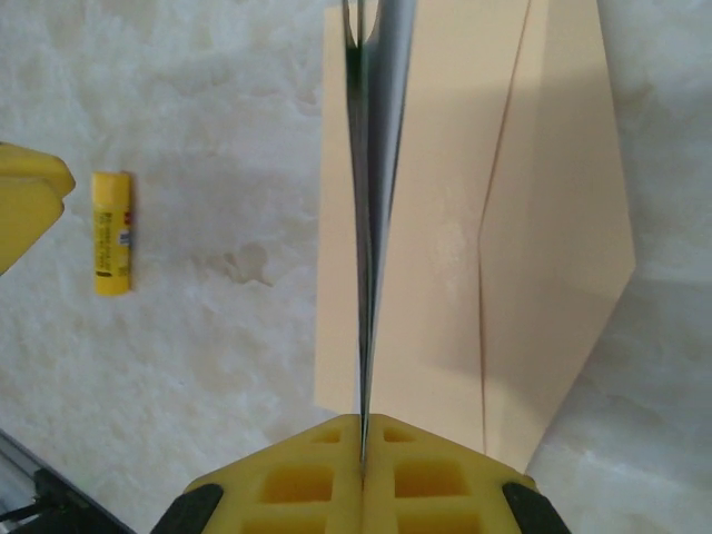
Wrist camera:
Who's farther from the camera here, the envelope @ (x=510, y=261) or the yellow glue stick? -> The yellow glue stick.
What's the end-to-end length of the yellow glue stick? Roughly is fine. Spell it out. -> Ten centimetres.
Estimate the true distance between the envelope @ (x=510, y=261) and the yellow glue stick @ (x=109, y=186). Roughly is fine. Spell it out. -> Twenty-nine centimetres.
